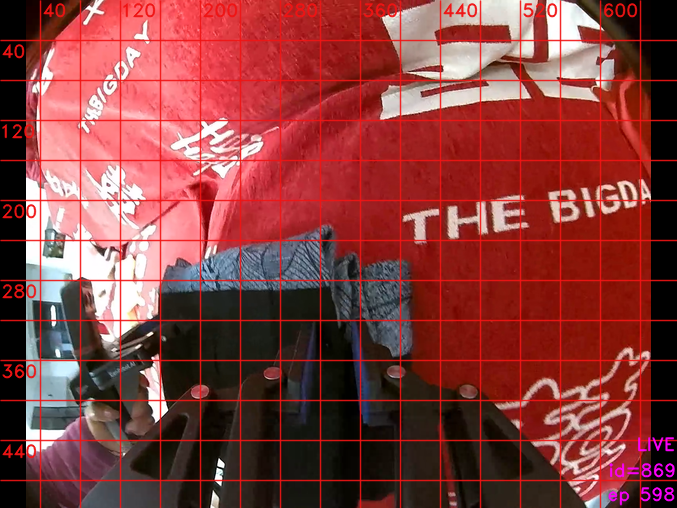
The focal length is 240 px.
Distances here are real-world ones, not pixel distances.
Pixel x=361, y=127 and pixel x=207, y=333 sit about 249 millimeters from each other.
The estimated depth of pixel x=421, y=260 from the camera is 166 millimeters.
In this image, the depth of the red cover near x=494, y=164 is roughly 146 millimeters.
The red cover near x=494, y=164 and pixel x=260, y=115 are 262 millimeters apart.
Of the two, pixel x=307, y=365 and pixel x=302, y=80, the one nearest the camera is pixel x=307, y=365.
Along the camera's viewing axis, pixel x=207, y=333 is 190 millimeters out.
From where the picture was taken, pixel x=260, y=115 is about 248 millimeters away.
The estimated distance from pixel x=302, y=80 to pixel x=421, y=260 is 214 millimeters.
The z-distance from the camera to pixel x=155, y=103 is 213 millimeters.
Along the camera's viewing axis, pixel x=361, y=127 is 217 millimeters out.
